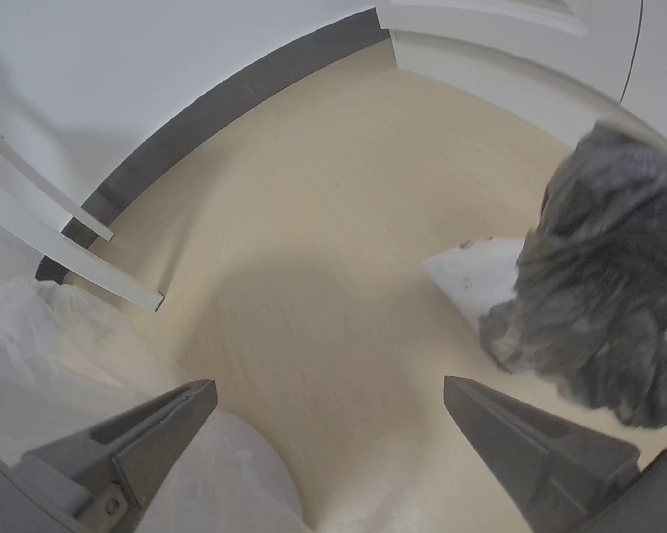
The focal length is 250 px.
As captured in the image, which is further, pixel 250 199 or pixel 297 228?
pixel 250 199

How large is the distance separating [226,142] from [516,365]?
23.27 inches

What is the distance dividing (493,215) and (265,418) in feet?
0.931

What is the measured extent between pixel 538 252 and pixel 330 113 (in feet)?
1.368

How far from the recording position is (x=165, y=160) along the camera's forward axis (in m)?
0.511

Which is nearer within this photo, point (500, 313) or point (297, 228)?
point (500, 313)

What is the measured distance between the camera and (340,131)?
1.158ft

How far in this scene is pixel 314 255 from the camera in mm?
260

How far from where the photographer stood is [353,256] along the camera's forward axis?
0.802 feet

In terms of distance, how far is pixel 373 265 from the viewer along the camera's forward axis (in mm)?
233

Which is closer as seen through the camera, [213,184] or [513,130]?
[513,130]

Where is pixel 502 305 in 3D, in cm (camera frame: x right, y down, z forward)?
(9.6, 2.3, 12.6)

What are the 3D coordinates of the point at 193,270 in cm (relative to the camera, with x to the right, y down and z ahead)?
(-19.2, 0.7, 31.4)

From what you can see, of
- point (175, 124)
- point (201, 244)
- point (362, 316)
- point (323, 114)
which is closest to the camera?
point (362, 316)

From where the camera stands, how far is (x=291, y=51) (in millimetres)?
462

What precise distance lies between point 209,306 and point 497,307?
0.285 m

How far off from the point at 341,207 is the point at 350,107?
9.07 inches

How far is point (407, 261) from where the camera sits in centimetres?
22.4

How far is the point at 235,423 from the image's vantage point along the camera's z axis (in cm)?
19.4

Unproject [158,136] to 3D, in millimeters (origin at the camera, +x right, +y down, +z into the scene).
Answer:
(-410, -305, 464)

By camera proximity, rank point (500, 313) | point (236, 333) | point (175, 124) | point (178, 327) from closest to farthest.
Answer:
point (500, 313) → point (236, 333) → point (178, 327) → point (175, 124)

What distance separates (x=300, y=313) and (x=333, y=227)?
0.326ft

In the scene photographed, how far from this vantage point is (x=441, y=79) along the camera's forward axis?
334mm
